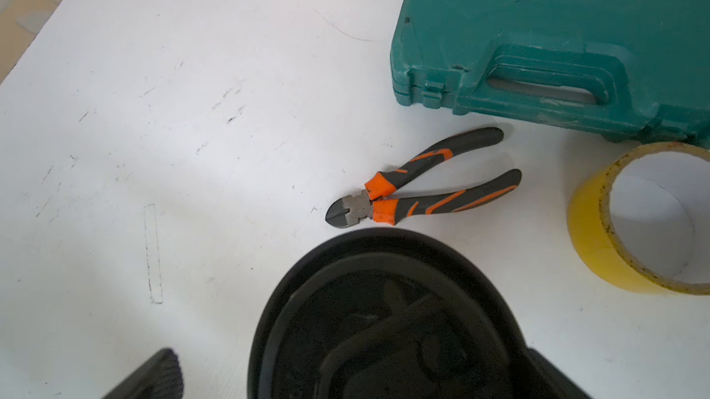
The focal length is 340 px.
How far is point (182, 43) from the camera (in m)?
0.385
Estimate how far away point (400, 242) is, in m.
0.107
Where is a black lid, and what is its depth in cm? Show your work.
Location: (387, 345)
Edges: (250, 357), (517, 355)
Span in pixels = √((517 - 250)² + (357 - 355)²) = 267 px
Physical span ≈ 7.7 cm
Depth = focal length × physical span / span in pixels = 340 × 7.7 / 267 = 9.8 cm
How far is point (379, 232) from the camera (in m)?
0.108
